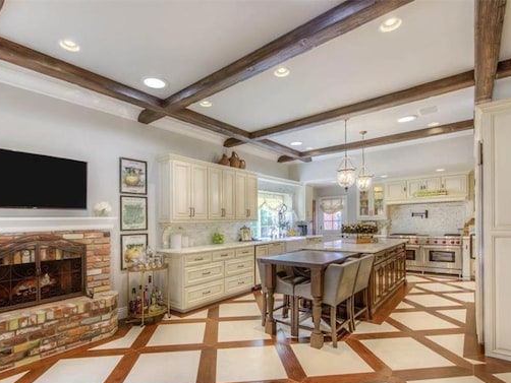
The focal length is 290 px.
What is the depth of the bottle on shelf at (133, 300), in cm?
377.1
